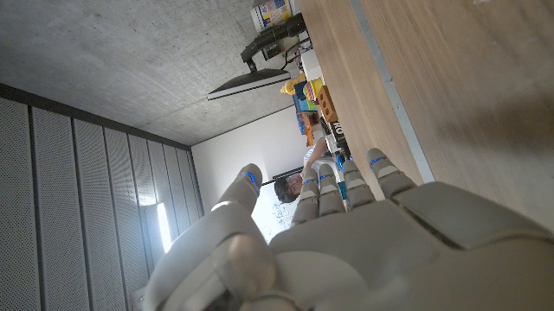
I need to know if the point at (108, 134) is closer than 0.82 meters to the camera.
nope
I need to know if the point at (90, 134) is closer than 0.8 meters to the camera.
nope
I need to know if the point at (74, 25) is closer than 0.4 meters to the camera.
nope
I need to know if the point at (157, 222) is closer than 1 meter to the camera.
nope
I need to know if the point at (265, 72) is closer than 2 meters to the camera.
yep
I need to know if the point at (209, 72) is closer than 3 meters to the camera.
yep
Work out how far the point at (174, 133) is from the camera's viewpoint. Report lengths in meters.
2.13
